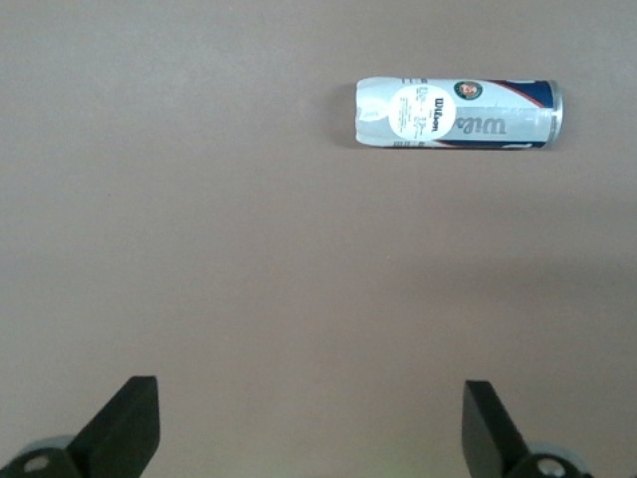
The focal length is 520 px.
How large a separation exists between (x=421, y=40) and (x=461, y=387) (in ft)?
1.443

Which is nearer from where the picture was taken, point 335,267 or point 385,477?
point 335,267

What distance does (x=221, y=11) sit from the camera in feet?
1.953

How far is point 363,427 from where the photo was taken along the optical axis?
0.702 m

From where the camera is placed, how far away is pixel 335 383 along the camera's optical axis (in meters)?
0.690

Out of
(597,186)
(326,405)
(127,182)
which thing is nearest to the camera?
(597,186)

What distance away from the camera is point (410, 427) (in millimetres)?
696

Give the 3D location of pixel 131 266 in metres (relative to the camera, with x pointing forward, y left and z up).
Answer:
(0.676, 0.238, -0.034)

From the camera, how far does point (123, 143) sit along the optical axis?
641mm

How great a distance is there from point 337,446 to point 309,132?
1.378 ft

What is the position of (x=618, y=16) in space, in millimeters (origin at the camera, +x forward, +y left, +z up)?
(558, -343, 254)

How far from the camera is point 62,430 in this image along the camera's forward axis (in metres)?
0.741

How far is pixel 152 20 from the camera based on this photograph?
1.982ft

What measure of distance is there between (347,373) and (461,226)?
0.242m

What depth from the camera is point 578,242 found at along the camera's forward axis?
24.42 inches

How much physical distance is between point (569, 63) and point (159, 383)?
65.5 centimetres

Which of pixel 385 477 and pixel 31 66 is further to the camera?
pixel 385 477

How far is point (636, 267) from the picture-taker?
621 millimetres

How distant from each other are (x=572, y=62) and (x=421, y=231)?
0.867 ft

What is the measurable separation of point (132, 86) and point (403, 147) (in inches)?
13.15

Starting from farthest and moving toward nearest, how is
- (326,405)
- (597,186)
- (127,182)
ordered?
(326,405) > (127,182) > (597,186)

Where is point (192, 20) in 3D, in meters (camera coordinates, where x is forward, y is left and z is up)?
(0.600, 0.147, 0.256)

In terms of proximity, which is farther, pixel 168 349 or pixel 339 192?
pixel 168 349
